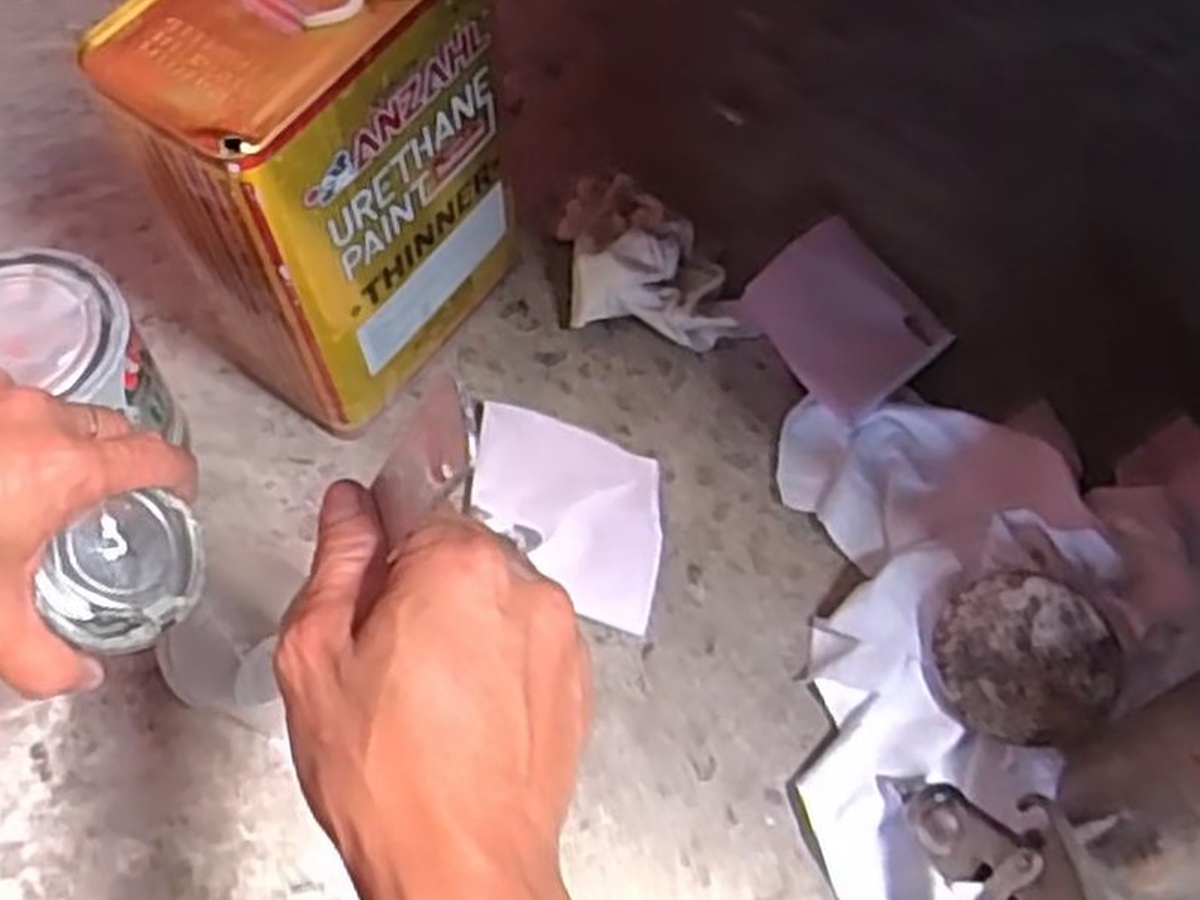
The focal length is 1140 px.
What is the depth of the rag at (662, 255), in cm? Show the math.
Edge pixels: (571, 327), (756, 329)
True span ≈ 11.1 cm
Span in pixels = sqrt((756 - 571)^2 + (329 - 327)^2) = 185 px
Depth = focal length * true span / span in pixels = 1140 * 11.1 / 185 = 68.4 cm
